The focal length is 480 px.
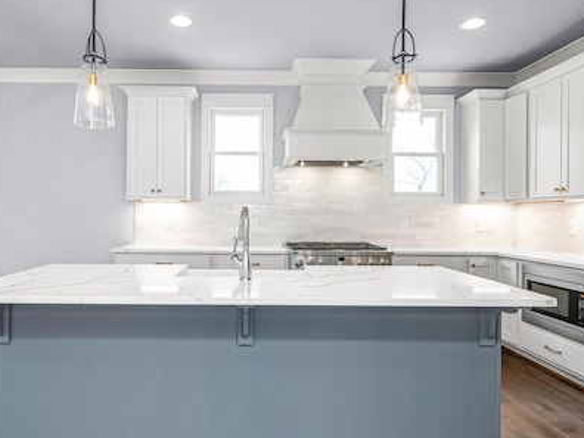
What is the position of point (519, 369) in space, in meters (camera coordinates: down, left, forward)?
(1.17, -1.77, 3.81)

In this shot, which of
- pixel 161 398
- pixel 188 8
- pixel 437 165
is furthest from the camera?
pixel 437 165

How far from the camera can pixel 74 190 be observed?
4847 millimetres

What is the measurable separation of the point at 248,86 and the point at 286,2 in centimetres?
164

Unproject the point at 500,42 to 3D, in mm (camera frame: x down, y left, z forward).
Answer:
(-1478, -1738, 4100)

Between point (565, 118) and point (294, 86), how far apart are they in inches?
95.4

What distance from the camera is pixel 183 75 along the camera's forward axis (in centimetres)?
482

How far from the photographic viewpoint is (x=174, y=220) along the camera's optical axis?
486 centimetres

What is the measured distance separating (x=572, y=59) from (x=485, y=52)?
775 mm

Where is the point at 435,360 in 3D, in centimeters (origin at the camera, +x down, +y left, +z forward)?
(66, -67, 226)

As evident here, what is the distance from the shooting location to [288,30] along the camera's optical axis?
375cm

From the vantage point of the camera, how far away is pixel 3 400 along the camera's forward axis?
216cm

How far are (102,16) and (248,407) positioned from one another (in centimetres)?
294

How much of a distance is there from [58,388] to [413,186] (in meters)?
3.86

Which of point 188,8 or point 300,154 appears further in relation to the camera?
point 300,154

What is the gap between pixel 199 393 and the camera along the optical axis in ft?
7.24

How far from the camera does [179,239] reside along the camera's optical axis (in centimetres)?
485

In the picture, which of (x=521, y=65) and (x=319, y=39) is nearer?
(x=319, y=39)

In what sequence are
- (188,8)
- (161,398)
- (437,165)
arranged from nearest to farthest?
(161,398)
(188,8)
(437,165)

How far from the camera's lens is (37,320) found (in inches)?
85.1

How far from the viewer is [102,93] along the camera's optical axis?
2265mm

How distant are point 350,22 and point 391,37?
50cm

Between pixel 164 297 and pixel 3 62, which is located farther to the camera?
pixel 3 62
